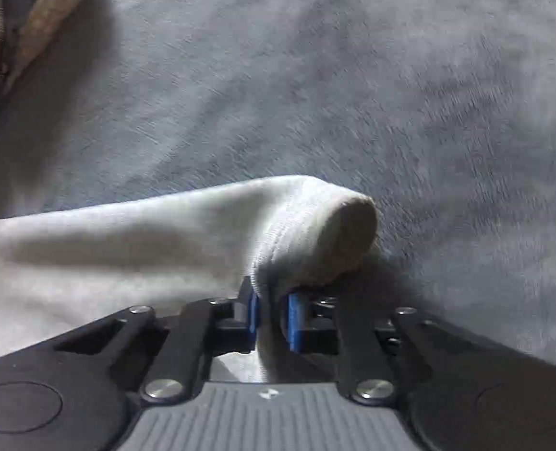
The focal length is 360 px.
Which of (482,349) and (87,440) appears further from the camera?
(482,349)

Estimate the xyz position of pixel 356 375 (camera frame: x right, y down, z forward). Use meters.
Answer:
(0.015, 0.029, 0.065)

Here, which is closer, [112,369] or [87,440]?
[87,440]

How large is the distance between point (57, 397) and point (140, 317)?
3.9 cm

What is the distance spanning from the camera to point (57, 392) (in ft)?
0.169

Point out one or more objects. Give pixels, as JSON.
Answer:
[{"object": "grey blanket", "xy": [407, 72]}]

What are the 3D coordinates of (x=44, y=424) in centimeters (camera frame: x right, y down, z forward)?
(-3.8, 3.3, 4.3)

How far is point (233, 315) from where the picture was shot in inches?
4.02

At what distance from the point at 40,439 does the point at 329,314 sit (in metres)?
0.080

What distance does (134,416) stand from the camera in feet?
0.173

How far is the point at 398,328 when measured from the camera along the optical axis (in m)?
0.084

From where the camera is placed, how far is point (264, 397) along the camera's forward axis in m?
0.059

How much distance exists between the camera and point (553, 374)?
2.12 inches

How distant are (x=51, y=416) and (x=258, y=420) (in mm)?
35

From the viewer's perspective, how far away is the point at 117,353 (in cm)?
6.8

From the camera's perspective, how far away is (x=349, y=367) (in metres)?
0.068

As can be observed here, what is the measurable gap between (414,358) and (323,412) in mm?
29
